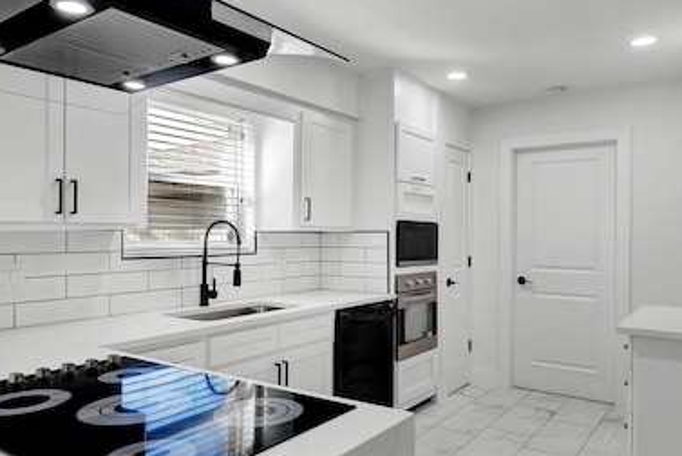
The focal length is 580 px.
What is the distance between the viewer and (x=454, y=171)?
4901mm

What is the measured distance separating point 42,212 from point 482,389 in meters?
3.83

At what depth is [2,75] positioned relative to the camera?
2.18 meters

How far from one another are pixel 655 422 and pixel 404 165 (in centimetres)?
230

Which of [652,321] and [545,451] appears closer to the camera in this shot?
[652,321]

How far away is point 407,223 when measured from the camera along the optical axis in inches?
164

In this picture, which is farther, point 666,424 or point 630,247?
point 630,247

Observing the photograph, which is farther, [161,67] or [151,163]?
[151,163]

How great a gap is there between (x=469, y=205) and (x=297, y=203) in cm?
200

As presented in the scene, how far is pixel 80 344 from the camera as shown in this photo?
2.18 m

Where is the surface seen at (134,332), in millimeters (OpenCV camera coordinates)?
(-866, 438, 2464)

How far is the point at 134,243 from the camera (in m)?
3.06

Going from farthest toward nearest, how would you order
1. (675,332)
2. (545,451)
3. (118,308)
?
(545,451)
(118,308)
(675,332)

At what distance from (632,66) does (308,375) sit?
118 inches

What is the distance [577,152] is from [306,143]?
2.37m

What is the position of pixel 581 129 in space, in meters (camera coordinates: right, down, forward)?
(1.95, -0.80, 4.61)

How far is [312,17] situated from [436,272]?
7.45 feet

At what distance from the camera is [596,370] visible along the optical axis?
4558 millimetres

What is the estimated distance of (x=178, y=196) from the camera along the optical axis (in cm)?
331

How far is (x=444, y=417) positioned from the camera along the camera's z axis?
164 inches

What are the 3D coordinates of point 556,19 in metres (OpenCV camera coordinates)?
(1.17, -1.14, 3.09)

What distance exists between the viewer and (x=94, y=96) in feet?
8.17

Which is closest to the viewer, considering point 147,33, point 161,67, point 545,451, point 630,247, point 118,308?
point 147,33
